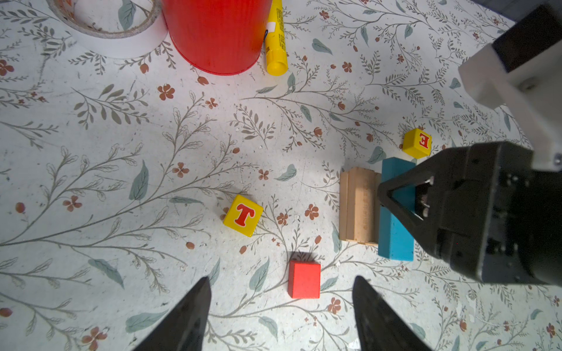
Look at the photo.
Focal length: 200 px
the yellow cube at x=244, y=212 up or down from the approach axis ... down
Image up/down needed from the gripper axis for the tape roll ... up
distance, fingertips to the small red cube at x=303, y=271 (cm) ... 11.3
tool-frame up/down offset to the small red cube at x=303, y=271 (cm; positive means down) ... 8.1
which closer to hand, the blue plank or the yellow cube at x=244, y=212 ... yellow cube
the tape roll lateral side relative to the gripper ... left
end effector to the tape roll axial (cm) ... 16.1
